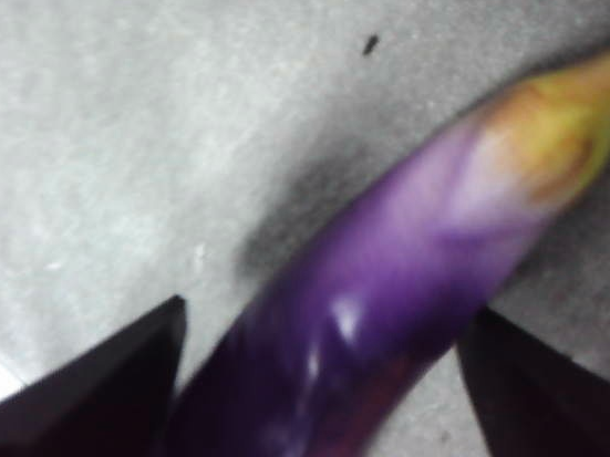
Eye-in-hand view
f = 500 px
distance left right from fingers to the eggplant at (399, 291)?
1.3 cm to the right.
